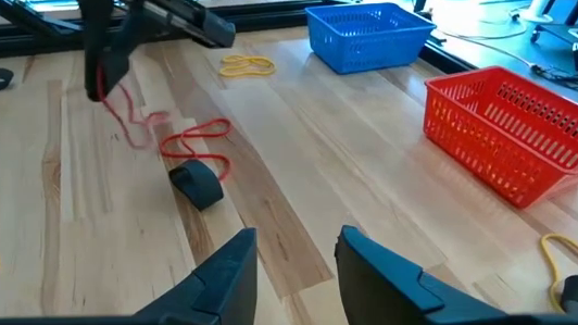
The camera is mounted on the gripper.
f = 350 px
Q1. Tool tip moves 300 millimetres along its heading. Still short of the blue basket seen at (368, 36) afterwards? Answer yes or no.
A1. Yes

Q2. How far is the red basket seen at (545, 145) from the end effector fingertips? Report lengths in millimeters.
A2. Right now, the red basket seen at (545, 145) is 368 millimetres from the gripper tips.

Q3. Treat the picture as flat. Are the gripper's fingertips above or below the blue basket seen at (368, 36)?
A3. The gripper's fingertips appear below the blue basket seen at (368, 36) in the picture.

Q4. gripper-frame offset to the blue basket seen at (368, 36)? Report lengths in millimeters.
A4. In the end effector's own frame, reaching the blue basket seen at (368, 36) takes a move of 114 millimetres to the right, 73 millimetres up and 383 millimetres forward.

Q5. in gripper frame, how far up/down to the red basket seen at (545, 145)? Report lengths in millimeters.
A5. For the arm to point straight at the red basket seen at (545, 145), its up/down shift in the gripper frame is 32 millimetres down.

